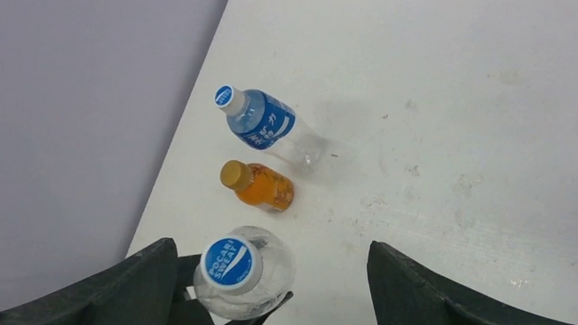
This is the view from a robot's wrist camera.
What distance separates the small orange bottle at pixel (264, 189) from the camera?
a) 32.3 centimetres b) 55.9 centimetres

b)

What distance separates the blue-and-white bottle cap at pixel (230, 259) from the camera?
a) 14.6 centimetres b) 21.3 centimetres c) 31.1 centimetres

b)

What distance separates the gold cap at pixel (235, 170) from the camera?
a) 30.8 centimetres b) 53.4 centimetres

b)

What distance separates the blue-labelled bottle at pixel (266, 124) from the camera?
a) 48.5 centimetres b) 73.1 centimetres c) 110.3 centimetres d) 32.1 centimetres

a)

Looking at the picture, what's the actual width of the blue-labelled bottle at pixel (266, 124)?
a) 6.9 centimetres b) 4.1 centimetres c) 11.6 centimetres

a)

